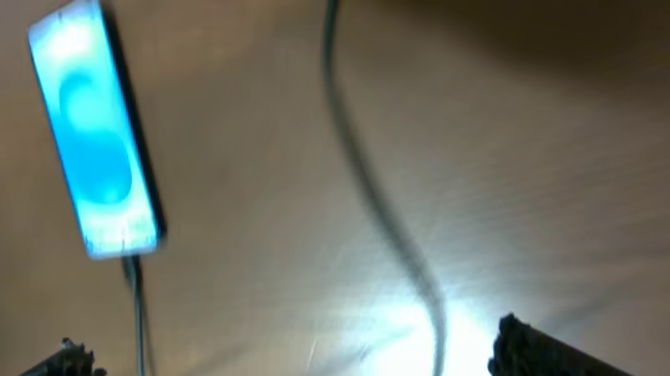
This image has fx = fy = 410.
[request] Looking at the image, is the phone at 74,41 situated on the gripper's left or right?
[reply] left
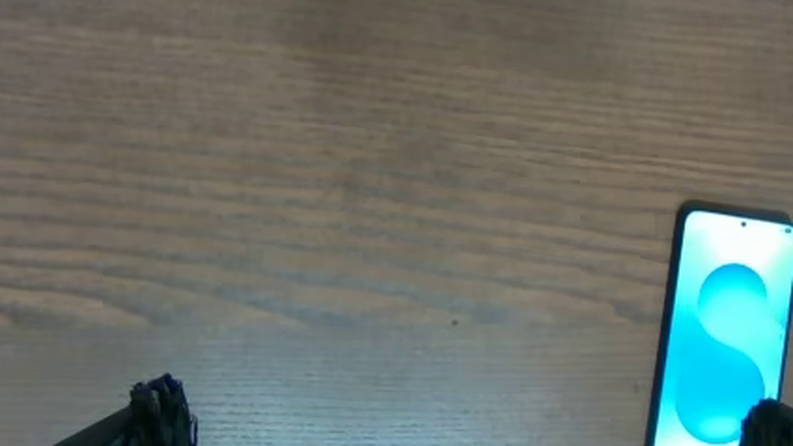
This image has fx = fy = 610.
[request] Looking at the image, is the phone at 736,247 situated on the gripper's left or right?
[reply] right
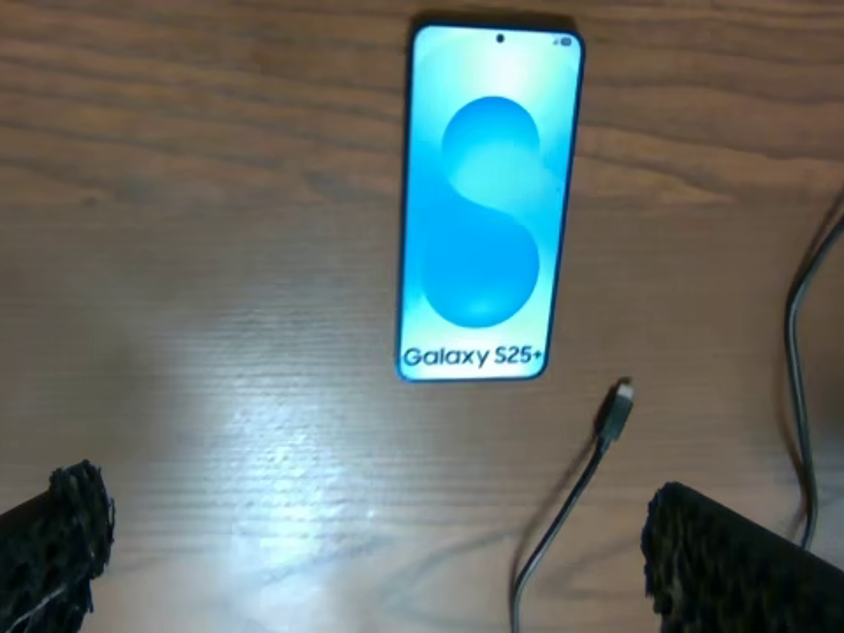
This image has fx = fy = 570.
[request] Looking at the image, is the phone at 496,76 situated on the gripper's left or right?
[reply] right
